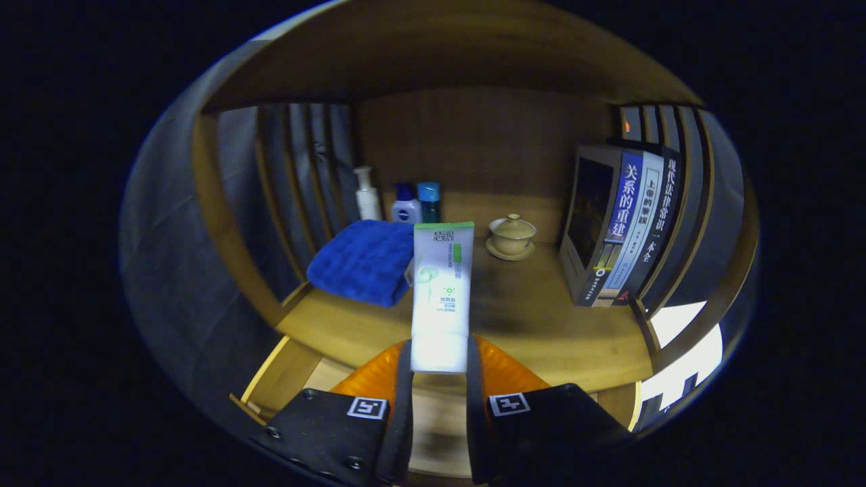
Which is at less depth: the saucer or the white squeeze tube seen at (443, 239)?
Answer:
white squeeze tube
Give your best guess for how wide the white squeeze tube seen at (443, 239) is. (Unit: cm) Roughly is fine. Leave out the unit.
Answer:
3
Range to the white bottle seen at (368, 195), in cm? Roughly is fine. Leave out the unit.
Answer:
43
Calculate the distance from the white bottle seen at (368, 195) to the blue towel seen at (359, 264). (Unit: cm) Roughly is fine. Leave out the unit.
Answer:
20
